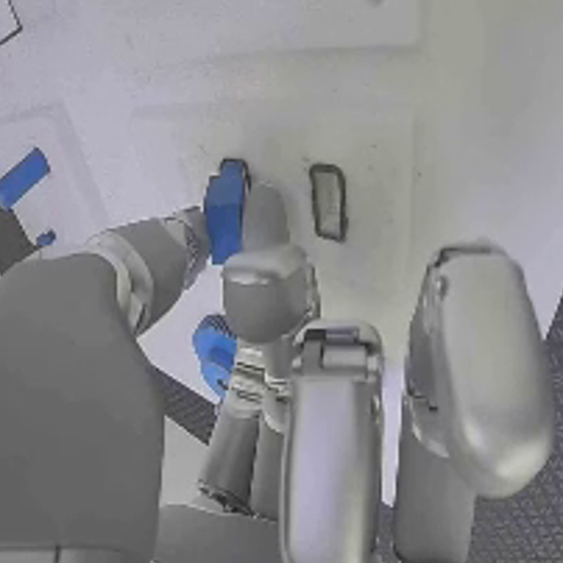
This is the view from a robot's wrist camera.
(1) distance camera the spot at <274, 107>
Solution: 4.6 inches
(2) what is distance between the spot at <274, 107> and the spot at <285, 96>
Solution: 0.2 inches
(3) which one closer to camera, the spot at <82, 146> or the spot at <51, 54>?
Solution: The spot at <51, 54>
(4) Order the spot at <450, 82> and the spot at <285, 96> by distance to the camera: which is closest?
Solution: The spot at <450, 82>
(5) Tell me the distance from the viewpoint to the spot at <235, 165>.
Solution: 5.2 inches
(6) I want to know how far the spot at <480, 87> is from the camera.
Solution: 3.4 inches
